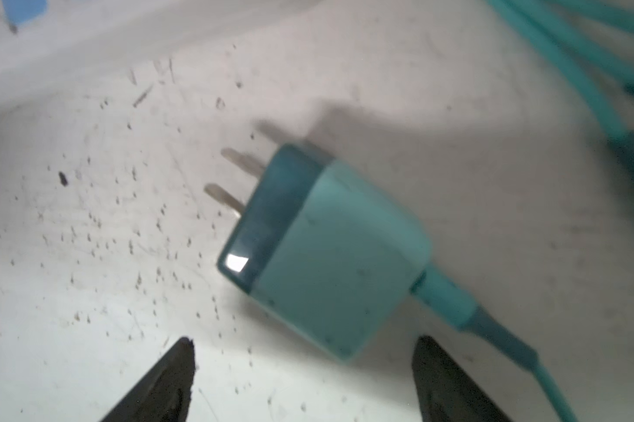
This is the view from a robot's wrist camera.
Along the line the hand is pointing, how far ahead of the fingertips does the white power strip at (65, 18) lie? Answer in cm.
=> 2.7
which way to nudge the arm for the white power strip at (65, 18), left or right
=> left
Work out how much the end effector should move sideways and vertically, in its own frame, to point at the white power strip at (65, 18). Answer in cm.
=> left 6.3, up 9.0
